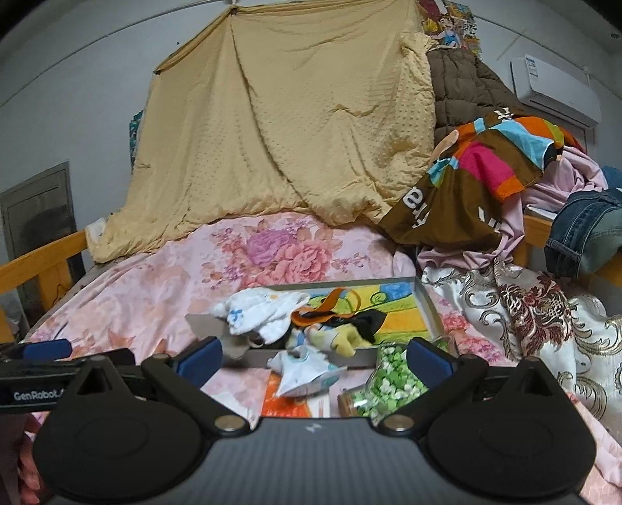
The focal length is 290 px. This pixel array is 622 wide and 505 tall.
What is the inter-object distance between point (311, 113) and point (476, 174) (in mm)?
677

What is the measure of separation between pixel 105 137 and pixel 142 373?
1579 mm

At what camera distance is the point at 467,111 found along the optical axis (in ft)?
2.132

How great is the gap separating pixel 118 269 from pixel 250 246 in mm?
347

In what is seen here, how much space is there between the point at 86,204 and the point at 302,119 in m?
1.210

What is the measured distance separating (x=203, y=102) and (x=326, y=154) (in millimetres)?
547

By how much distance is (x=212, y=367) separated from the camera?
11.4 cm

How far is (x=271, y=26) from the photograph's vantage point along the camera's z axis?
0.924m

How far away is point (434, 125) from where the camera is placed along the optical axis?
0.711m

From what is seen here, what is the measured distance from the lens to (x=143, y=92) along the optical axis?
100.7 centimetres

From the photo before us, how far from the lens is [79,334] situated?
0.328 meters

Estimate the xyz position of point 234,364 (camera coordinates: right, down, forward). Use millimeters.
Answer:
(-120, 143, 407)

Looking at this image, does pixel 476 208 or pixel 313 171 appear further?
pixel 313 171

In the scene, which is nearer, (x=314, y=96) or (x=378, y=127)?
(x=378, y=127)

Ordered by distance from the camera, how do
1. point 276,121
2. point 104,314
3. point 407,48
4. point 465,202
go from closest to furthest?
point 104,314
point 465,202
point 407,48
point 276,121

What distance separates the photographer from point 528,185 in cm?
45.6

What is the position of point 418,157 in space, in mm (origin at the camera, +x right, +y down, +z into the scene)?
(290, -315, 726)

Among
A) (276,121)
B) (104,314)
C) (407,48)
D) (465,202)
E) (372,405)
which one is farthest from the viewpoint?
(276,121)

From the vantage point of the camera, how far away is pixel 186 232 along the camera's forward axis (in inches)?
30.66

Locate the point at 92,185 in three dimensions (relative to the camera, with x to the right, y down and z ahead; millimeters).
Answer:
(-1168, -446, 1130)

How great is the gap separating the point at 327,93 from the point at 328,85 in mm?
41

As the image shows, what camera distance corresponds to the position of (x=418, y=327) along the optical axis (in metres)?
0.445

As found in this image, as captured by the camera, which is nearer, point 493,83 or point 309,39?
point 493,83
